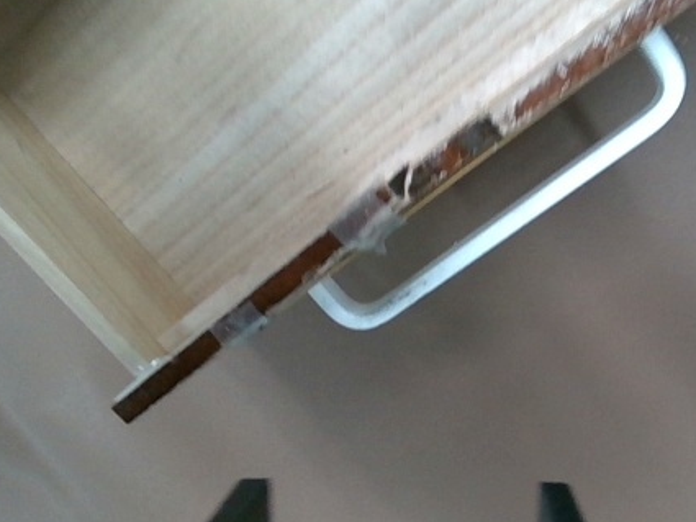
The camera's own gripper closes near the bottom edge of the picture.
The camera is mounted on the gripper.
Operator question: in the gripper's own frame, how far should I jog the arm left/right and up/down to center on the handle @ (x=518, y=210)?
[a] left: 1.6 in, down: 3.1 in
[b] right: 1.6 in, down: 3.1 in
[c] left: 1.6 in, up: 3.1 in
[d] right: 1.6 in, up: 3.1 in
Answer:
[d] right: 1.6 in, up: 3.1 in
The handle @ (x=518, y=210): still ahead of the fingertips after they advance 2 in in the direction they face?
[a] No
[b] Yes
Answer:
[b] Yes
